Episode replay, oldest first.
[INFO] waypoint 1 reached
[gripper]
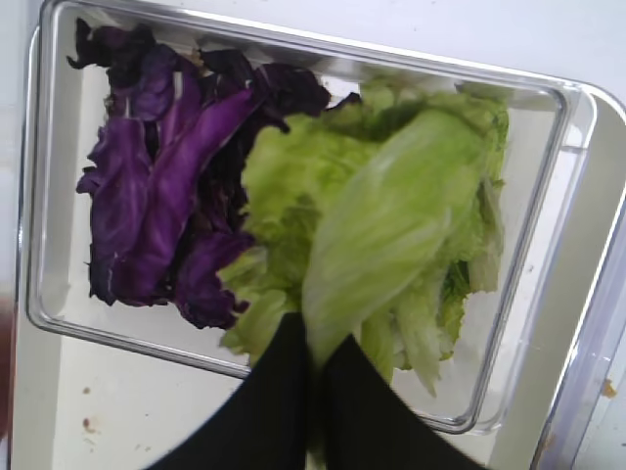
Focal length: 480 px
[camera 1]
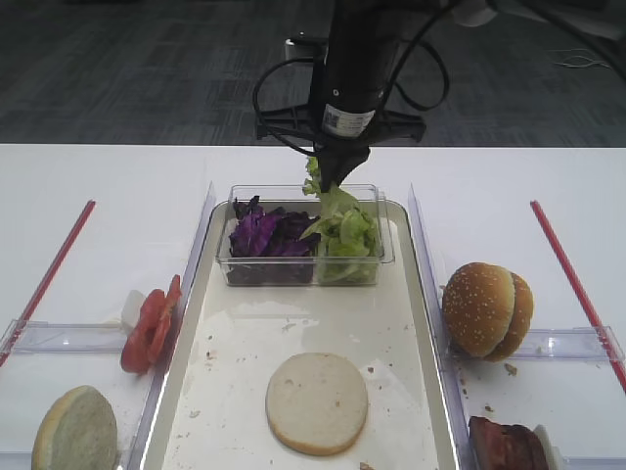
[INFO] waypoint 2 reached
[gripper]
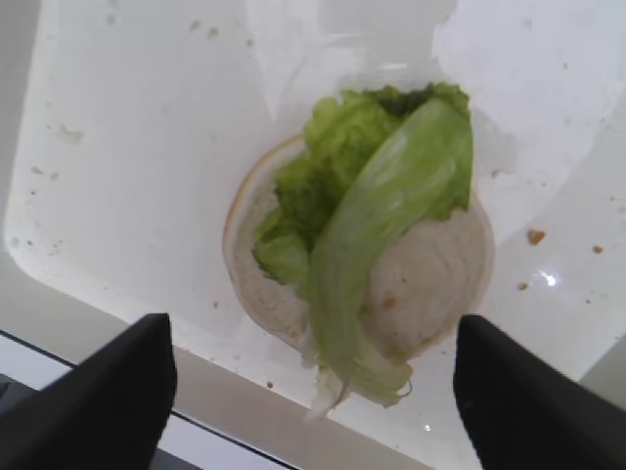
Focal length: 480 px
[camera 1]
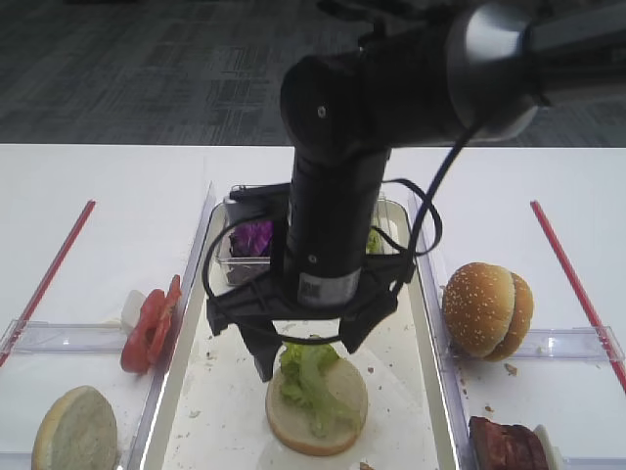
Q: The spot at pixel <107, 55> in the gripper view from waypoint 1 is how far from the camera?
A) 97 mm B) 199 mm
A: B)
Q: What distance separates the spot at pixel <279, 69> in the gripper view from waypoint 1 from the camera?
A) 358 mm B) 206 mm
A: B)
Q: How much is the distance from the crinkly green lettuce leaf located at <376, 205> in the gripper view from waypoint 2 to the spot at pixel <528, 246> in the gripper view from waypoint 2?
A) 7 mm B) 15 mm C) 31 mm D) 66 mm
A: D)
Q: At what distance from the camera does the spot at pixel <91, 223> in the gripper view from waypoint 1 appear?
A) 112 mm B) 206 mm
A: B)
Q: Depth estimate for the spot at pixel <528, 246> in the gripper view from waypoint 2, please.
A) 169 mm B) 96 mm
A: A)
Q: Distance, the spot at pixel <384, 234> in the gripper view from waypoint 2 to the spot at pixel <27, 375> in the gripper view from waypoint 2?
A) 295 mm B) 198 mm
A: B)
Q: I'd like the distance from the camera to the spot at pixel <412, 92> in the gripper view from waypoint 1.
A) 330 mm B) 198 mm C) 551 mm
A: B)
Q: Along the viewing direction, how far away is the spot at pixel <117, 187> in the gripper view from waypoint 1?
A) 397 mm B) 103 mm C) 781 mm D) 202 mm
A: D)
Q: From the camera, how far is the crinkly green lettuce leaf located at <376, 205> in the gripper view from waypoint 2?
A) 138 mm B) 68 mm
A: A)
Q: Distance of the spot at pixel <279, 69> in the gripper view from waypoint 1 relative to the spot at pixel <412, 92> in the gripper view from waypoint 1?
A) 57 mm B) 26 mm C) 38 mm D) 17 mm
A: A)
